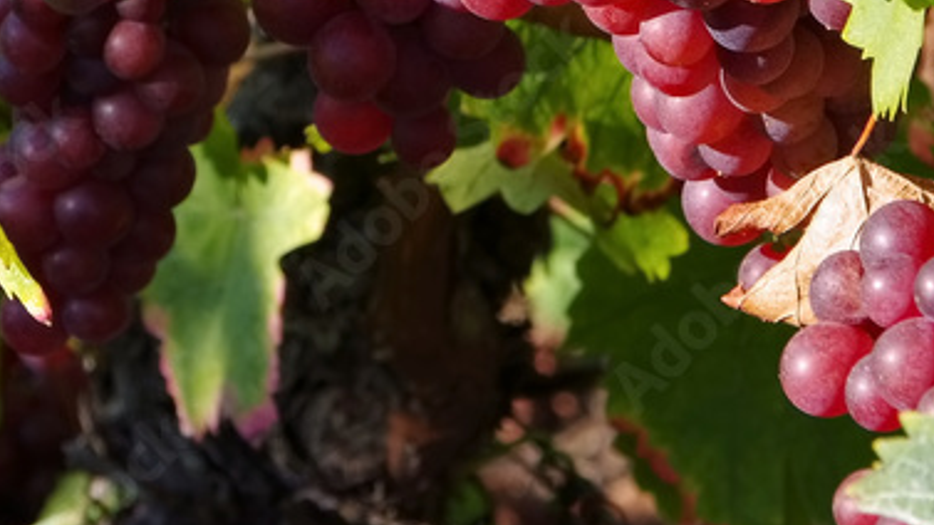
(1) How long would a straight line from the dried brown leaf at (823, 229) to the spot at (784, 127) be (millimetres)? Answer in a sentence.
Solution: The spot at (784, 127) lies at a distance from the dried brown leaf at (823, 229) of about 22 millimeters.
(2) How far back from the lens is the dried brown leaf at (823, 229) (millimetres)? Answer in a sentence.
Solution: The distance between the camera and the dried brown leaf at (823, 229) comes out to 575 millimeters.
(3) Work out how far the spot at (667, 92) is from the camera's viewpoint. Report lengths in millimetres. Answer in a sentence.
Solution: The spot at (667, 92) appears at a camera distance of 578 millimeters.
